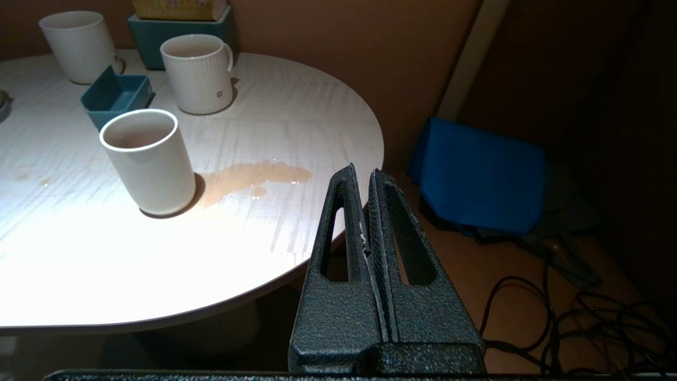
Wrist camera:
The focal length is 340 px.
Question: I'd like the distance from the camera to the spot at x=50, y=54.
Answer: Around 68.8 cm.

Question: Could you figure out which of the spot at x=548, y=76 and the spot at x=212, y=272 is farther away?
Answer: The spot at x=548, y=76.

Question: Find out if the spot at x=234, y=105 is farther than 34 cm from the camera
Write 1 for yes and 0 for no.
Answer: 1

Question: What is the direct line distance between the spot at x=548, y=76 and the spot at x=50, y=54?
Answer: Around 105.7 cm.

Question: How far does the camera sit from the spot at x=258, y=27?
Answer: Around 71.7 cm.

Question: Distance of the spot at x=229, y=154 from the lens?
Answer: Around 48.3 cm.

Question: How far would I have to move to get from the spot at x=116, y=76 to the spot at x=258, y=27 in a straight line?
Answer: Around 29.9 cm.

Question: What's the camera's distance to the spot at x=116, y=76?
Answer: Around 56.1 cm.

